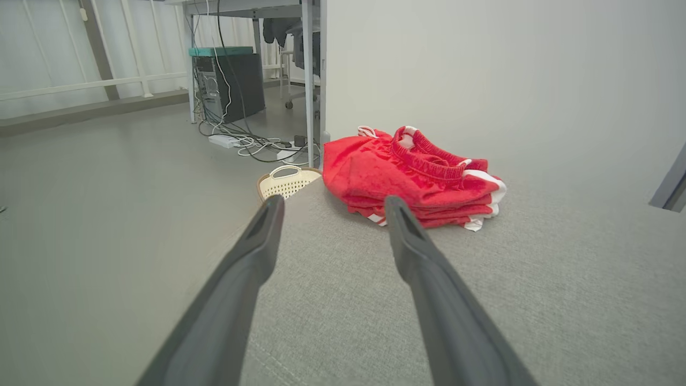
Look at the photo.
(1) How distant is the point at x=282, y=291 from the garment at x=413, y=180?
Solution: 19cm
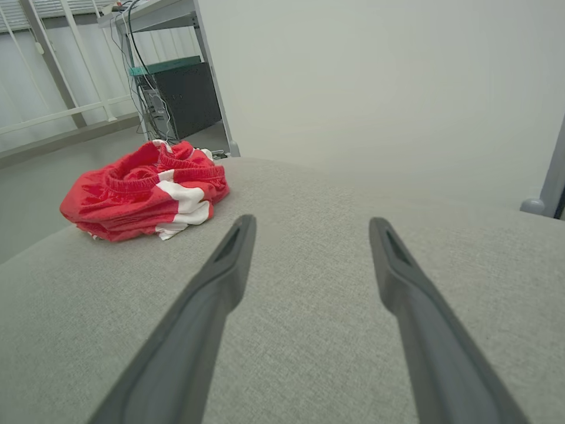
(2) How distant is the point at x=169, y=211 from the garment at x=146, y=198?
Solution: 3cm
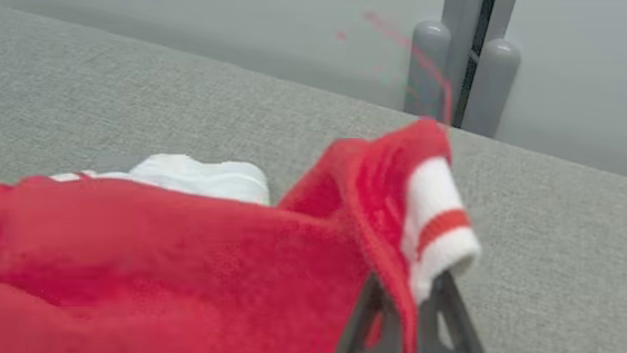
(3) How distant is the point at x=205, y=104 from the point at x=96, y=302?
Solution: 14cm
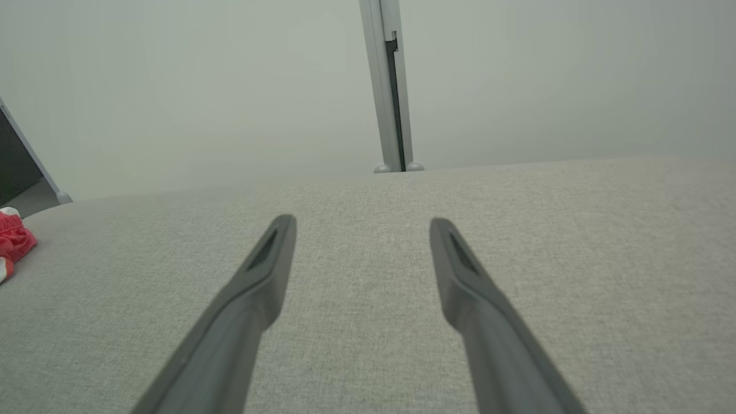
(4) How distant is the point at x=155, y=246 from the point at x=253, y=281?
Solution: 35cm
